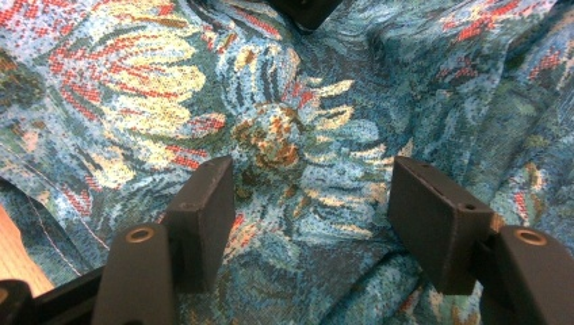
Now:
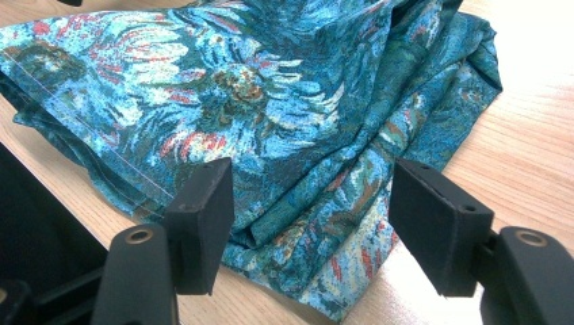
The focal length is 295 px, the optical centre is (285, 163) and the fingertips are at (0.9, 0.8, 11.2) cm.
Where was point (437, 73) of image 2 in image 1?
[567, 135]
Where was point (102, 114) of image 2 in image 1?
[68, 162]
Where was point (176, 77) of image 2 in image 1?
[185, 128]
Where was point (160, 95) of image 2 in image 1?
[160, 154]
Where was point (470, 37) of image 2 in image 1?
out of view
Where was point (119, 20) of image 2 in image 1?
[104, 13]
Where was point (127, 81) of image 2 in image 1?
[109, 121]
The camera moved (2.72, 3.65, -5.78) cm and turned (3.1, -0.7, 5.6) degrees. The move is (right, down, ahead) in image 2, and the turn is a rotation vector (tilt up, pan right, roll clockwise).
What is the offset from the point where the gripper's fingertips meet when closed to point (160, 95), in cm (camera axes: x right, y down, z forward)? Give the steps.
Match in image 1: (160, 154)
Lens distortion: small
Without the rotation = (160, 154) rotated by (-3.1, 0.7, -5.6) degrees = (165, 182)
Disparity in y = 182 − 95 = 87 px
Pixels from centre = 182 − 163 = 19 px
Depth = (focal length × move down − pixels from centre × move ahead) / disparity = (295 × 3.65 − 19 × (-5.78)) / 87 = (1076.75 − (-109.82)) / 87 = 1186.57 / 87 = 13.6 cm
Right of the camera = (x − centre x) × depth / focal length = (160 − 285) × 13.6 / 295 = -5.8 cm
Down from the camera = (y − centre y) × depth / focal length = (95 − 163) × 13.6 / 295 = -3.1 cm
From the fingertips = (right, down, depth) − fingertips = (-5.8, -3.1, 13.6) − (0.9, 0.8, 11.2) = (-6.7, -3.9, 2.4) cm
Between the fingers? no
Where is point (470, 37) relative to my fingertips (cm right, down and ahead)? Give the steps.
Match in image 1: out of view, so can't triangulate
Estimated depth ≈ 18.0 cm
Right of the camera ≈ 11.4 cm
Down from the camera ≈ -7.8 cm
From the fingertips = (right, down, depth) − fingertips = (11.4, -7.8, 18.0) − (0.9, 0.8, 11.2) = (10.5, -8.6, 6.8) cm
Between the fingers? no
